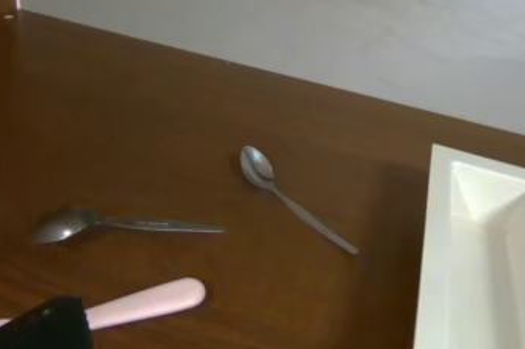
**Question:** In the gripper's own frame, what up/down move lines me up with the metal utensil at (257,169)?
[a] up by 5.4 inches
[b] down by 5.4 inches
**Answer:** [b]

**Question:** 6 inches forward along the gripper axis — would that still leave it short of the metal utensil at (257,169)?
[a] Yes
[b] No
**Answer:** [a]

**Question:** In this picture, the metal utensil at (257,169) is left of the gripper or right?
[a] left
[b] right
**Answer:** [a]

